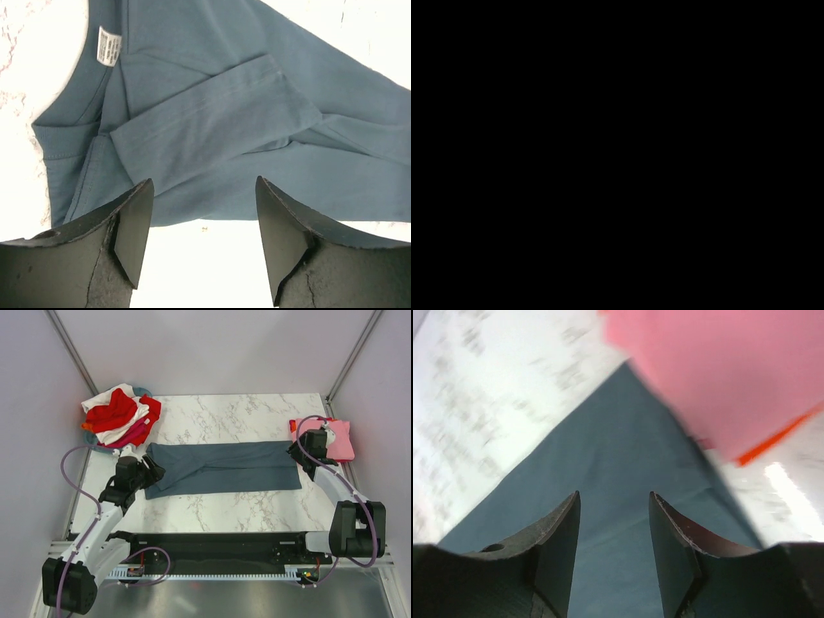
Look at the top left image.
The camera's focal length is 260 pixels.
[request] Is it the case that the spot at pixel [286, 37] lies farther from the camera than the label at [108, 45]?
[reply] yes
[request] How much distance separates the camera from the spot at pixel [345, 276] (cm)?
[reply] 5.5 cm
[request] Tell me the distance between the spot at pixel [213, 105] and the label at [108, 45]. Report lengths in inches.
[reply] 4.3 in
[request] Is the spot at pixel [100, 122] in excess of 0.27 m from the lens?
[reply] no
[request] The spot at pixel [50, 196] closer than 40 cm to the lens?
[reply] yes
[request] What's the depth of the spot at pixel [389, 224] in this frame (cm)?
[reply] 46.9 cm
